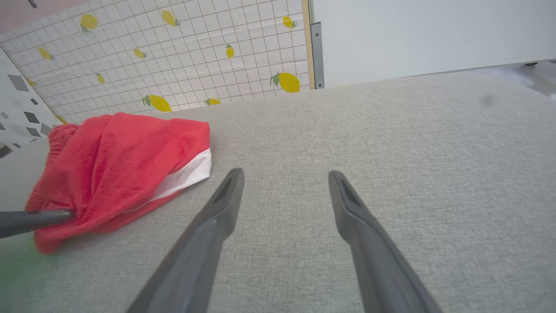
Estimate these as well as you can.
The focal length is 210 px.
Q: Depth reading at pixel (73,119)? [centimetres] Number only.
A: 103
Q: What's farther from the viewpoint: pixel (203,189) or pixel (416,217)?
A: pixel (203,189)
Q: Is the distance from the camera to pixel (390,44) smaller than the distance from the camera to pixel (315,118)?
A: No
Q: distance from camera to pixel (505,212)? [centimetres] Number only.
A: 15
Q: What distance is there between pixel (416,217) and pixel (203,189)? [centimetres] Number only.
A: 19
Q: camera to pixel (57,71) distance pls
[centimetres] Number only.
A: 87
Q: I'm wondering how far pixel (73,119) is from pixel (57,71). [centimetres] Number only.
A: 25
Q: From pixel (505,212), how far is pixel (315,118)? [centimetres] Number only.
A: 21
